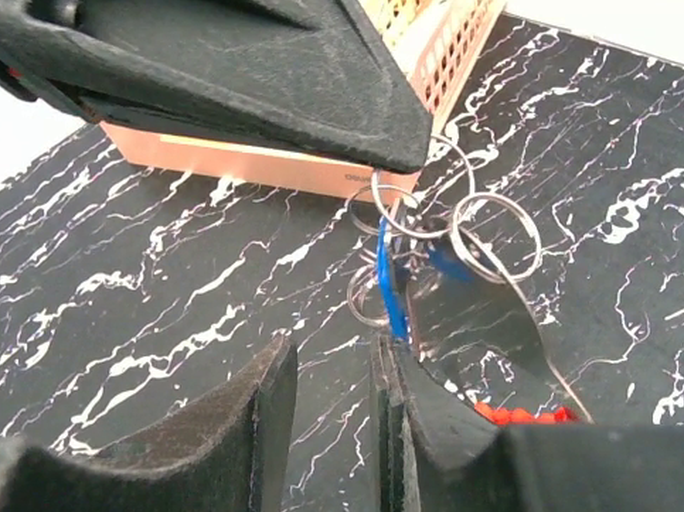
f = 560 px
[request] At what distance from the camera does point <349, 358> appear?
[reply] Maybe 391mm.
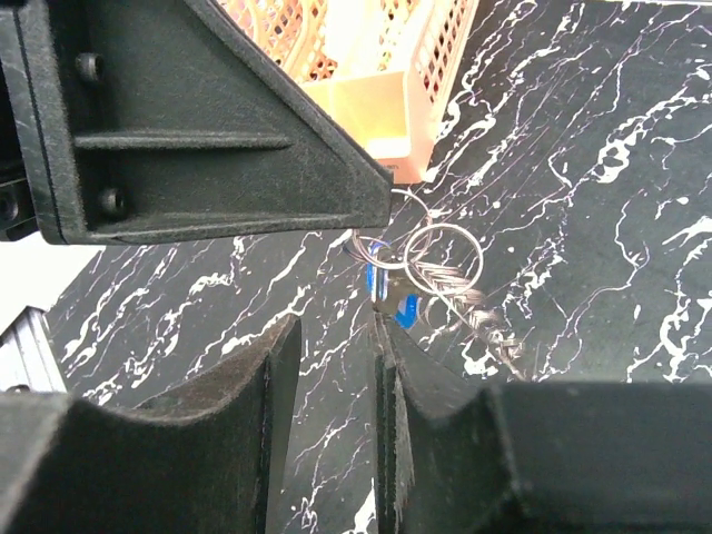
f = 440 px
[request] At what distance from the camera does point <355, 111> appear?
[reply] Maybe 456mm.
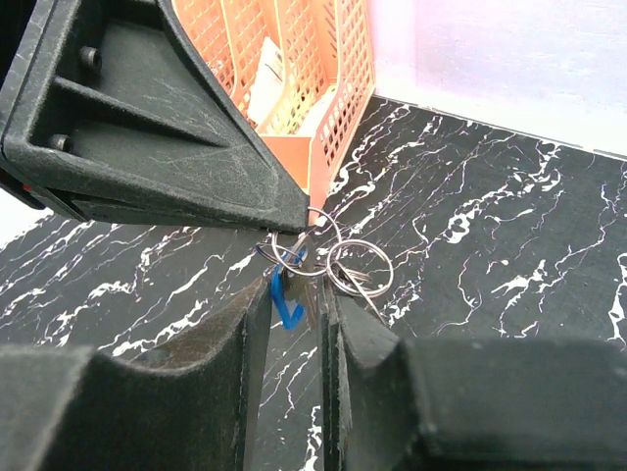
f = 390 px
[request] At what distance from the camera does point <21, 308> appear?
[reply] Maybe 507mm.
